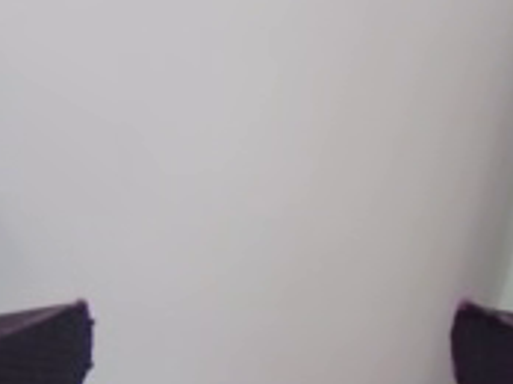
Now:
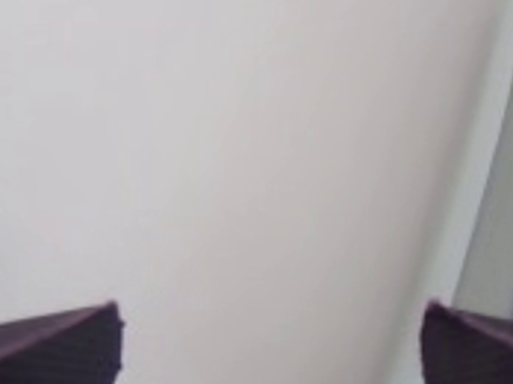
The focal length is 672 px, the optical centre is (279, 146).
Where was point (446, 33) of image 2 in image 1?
[492, 46]
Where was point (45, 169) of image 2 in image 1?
[105, 179]
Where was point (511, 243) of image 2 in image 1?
out of view
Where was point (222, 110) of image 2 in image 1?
[282, 120]
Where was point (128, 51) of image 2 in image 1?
[183, 59]
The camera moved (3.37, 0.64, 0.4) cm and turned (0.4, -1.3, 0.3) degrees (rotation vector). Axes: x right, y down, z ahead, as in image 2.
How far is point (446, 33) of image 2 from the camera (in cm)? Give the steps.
Same point in image 1: (492, 46)
Lens distortion: too large to triangulate
Depth ≈ 32.8 cm
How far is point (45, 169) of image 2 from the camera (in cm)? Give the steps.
Same point in image 1: (105, 179)
Lens distortion: too large to triangulate
Depth ≈ 28.2 cm
